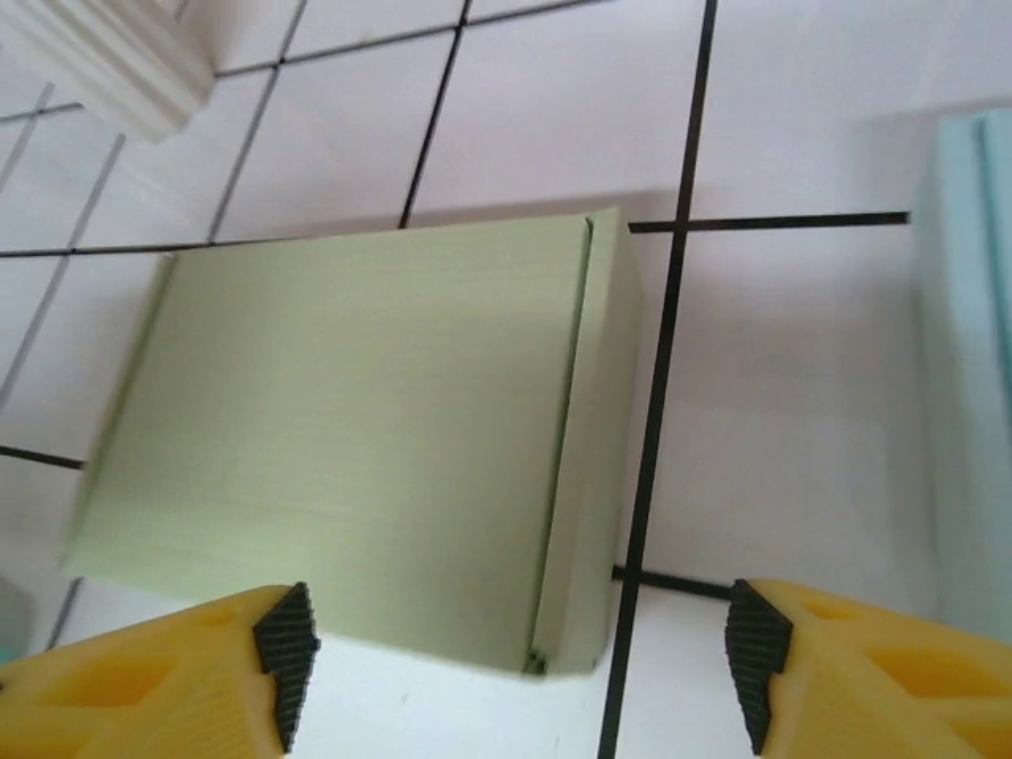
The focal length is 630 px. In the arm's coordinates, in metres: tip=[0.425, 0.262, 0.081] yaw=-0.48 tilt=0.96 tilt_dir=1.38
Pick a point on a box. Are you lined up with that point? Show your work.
Box: at (362, 459)
Where the gripper would land if it went straight down: (590, 631)
Offset right in the image ≈ -0.050 m
Offset up in the image ≈ 0.040 m
Image right, in the arm's axes = (cos(yaw), sin(yaw)) = (cos(-0.48), sin(-0.48)) = (0.887, -0.462)
Image up, in the arm's axes = (-sin(yaw), cos(yaw)) = (0.462, 0.887)
Move = offset right × image right + offset up × image up = -0.050 × (0.887, -0.462) + 0.040 × (0.462, 0.887) = (-0.026, 0.059) m
New position = tip + move = (0.425, 0.262) + (-0.026, 0.059) = (0.399, 0.321) m
Length of the move = √((-0.026)² + 0.059²) = 0.064 m
Lined up (within 0.02 m)? 0.064 ≥ 0.02, so no
